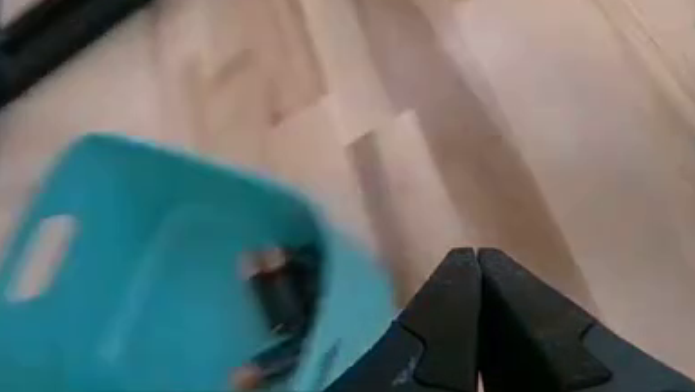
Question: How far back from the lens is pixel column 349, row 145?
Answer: 13.4 in.

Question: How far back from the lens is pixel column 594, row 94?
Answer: 10.6 in.

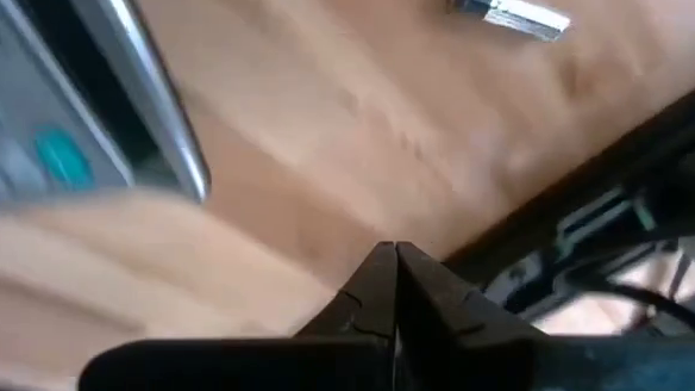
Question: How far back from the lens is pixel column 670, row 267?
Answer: 9.9 in.

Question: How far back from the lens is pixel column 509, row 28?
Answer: 5.6 in.

